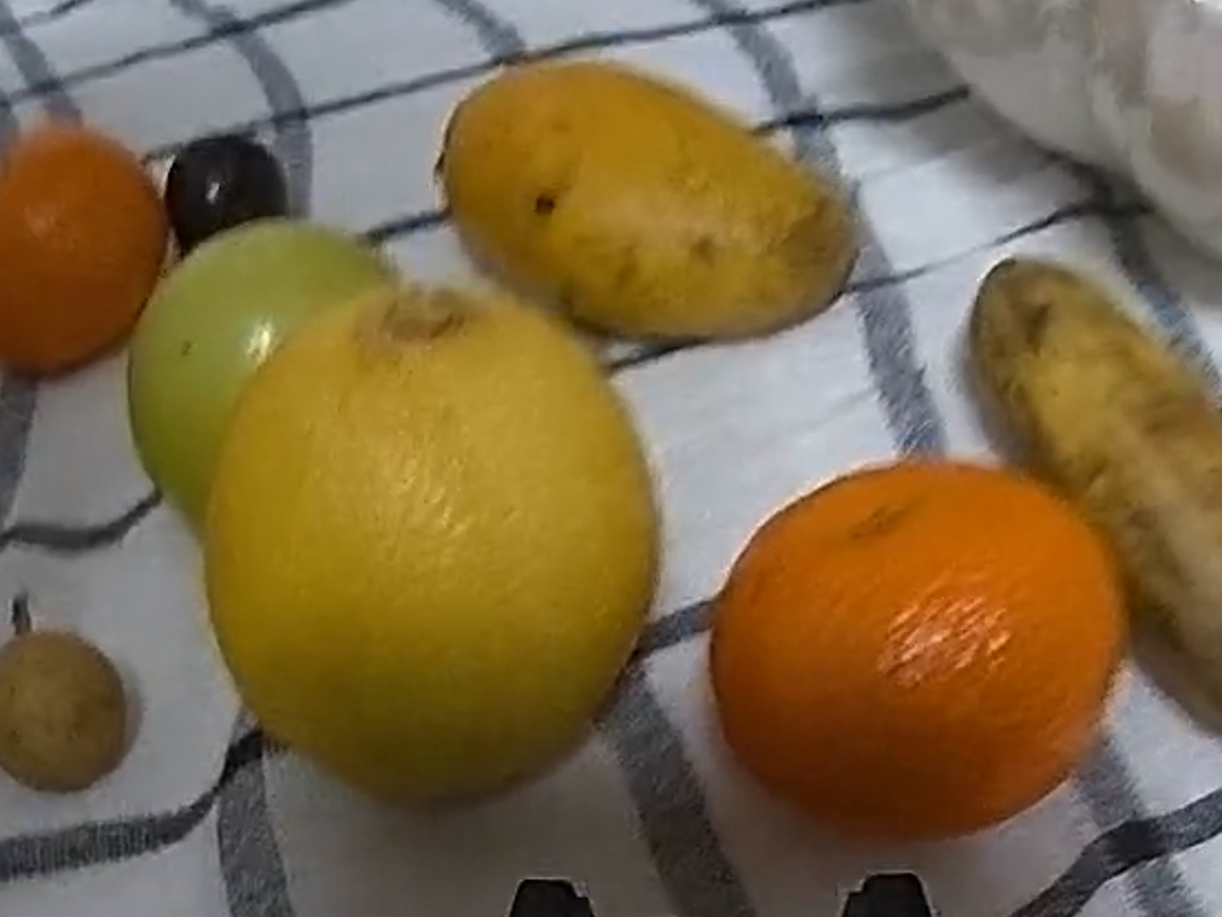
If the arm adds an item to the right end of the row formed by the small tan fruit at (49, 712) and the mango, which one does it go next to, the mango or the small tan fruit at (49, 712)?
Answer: the mango
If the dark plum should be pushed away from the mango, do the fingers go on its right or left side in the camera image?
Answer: right
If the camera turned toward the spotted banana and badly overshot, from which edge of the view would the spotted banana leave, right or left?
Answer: left
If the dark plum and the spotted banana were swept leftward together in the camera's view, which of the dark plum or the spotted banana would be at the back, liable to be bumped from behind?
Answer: the spotted banana
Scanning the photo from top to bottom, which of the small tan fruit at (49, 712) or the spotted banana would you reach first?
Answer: the spotted banana
